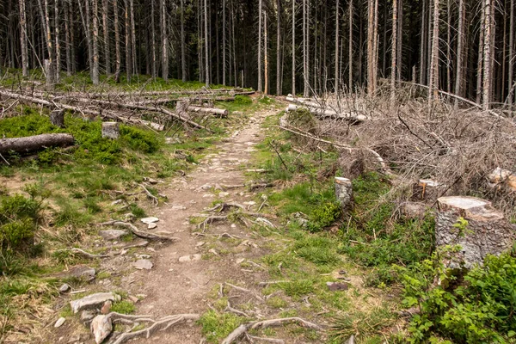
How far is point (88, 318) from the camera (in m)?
3.68
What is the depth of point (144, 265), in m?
4.99
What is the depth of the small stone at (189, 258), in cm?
523.4
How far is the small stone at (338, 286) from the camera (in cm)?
439.1
